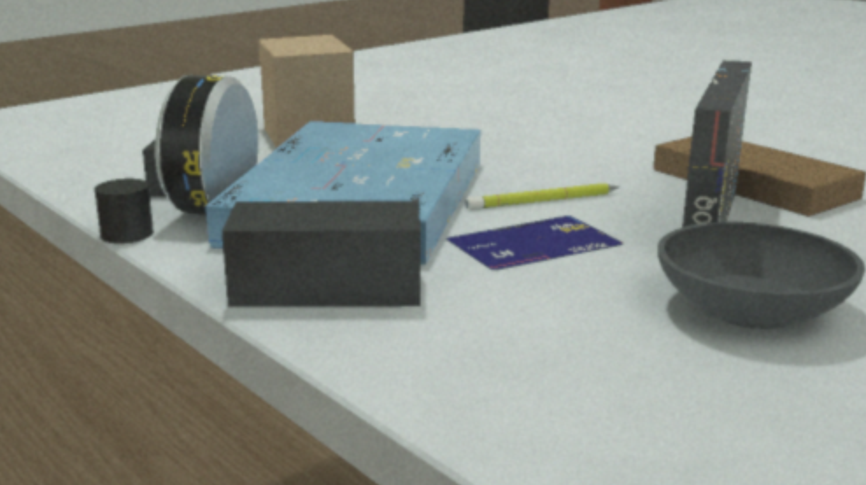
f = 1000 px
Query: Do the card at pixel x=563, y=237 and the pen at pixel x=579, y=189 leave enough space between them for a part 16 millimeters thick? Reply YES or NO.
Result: YES
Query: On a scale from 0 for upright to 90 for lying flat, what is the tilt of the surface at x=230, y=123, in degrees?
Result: approximately 0 deg
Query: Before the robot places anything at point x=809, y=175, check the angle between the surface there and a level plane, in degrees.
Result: approximately 1 deg
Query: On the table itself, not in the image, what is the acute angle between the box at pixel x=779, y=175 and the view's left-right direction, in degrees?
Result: approximately 53 deg
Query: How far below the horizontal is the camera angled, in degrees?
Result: approximately 21 deg
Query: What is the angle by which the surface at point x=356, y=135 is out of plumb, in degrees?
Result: approximately 90 deg
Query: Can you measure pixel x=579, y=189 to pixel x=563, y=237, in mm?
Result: approximately 72 millimeters
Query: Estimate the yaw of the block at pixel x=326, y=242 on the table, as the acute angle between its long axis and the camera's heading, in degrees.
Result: approximately 88 deg
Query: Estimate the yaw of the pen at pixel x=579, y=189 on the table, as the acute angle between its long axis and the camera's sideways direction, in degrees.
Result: approximately 19 deg
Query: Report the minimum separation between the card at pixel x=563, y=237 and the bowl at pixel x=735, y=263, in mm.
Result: approximately 56 millimeters
